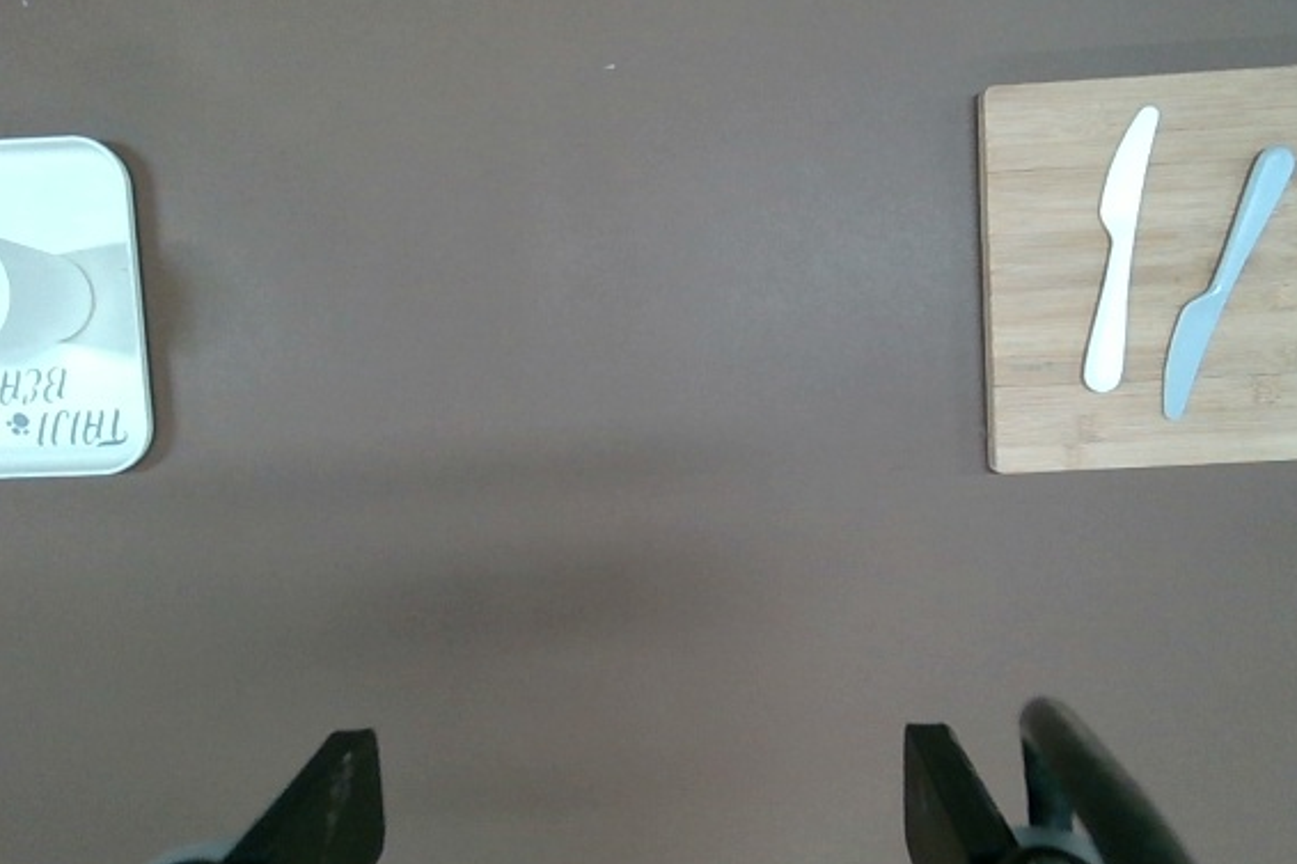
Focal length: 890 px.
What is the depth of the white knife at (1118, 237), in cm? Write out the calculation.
Physical span ≈ 16.7 cm
Opposite edges: (1096, 391), (1136, 116)
Apparent span = √((1136 − 1096)² + (391 − 116)²) = 278 px
Depth = focal length × physical span / apparent span = 890 × 16.7 / 278 = 53.5 cm
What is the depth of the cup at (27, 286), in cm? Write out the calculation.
Physical span ≈ 6.6 cm
Opposite edges: (27, 246), (27, 354)
Apparent span = 354 − 246 = 108 px
Depth = focal length × physical span / apparent span = 890 × 6.6 / 108 = 54.4 cm
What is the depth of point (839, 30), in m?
0.549
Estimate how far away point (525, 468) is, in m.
0.581
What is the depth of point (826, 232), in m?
0.560
